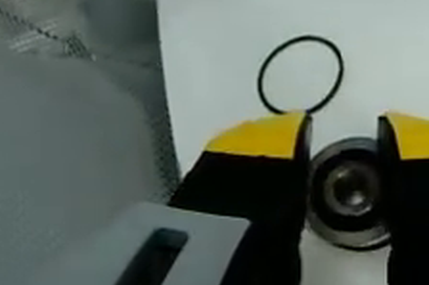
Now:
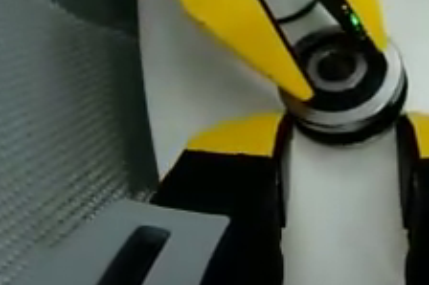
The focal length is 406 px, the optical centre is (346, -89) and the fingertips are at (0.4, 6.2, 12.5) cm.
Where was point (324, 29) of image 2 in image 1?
[338, 143]
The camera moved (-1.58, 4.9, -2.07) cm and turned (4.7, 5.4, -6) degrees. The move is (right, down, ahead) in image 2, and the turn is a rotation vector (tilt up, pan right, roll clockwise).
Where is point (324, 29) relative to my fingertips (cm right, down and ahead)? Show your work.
In image 1: (338, 143)
Lens distortion: too large to triangulate
Depth ≈ 13.7 cm
Right of the camera = (x - centre x) * depth / focal length = (324 - 346) * 13.7 / 406 = -0.7 cm
Down from the camera = (y - centre y) * depth / focal length = (29 - (-89)) * 13.7 / 406 = 4.0 cm
Offset = (right, down, depth) - fingertips = (-0.7, 4.0, 13.7) - (0.4, 6.2, 12.5) = (-1.1, -2.2, 1.2) cm
Between the fingers? no
